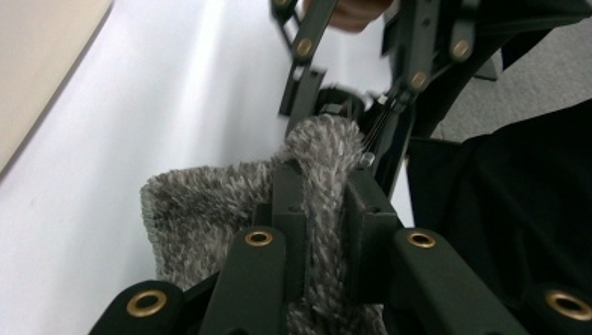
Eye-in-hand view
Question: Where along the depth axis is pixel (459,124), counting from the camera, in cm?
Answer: approximately 117.5 cm

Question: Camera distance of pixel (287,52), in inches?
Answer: approximately 12.6 in

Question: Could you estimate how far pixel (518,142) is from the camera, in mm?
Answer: approximately 395 mm

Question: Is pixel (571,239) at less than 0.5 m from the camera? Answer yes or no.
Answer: yes

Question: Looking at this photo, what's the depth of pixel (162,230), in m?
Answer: approximately 0.114 m

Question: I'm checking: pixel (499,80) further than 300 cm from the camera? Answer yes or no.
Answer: no

